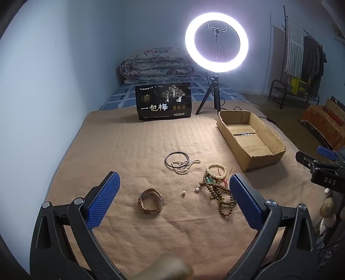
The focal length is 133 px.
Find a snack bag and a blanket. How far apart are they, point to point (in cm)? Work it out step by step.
Snack bag: pixel (163, 101), depth ≈ 54.6 cm
Blanket: pixel (129, 140), depth ≈ 47.0 cm
Offset across the image ≈ 20.2 cm
Depth offset = 54.6 - 47.0 = 7.6 cm
Total distance = √(offset across the image² + depth offset²) = √(20.2² + 7.6²) = 21.6 cm
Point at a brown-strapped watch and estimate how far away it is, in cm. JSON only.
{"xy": [151, 200], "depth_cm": 28.6}
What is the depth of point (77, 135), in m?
0.496
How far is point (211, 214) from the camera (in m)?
0.252
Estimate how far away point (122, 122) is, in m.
0.566
